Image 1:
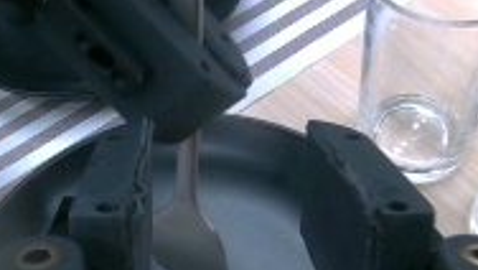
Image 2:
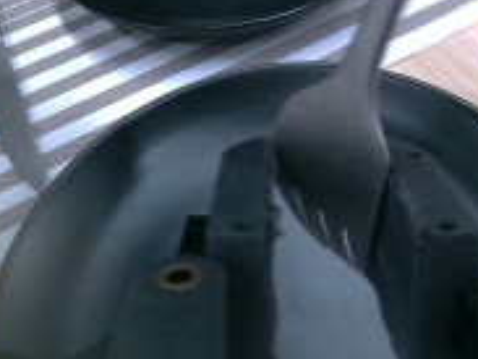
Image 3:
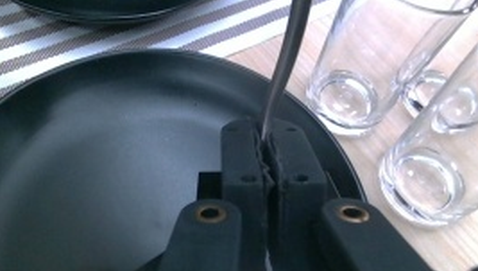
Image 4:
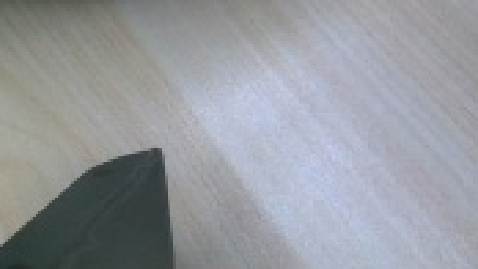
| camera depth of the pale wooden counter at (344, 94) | 4.6 inches |
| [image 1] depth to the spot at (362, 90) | 10.9 inches |
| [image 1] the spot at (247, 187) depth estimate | 10.9 inches |
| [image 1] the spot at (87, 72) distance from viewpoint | 4.5 inches |
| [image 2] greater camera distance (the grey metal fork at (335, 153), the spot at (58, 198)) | the spot at (58, 198) |
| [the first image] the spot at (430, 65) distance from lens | 8.9 inches |
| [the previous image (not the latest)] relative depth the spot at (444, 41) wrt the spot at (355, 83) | -1.2 inches |
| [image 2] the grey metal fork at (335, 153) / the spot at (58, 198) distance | 6.1 inches |
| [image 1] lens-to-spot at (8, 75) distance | 13.5 inches |
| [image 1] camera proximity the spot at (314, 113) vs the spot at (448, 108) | the spot at (448, 108) |
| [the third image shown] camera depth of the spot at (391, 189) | 9.4 inches |
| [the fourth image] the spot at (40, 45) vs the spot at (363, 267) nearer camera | the spot at (363, 267) |
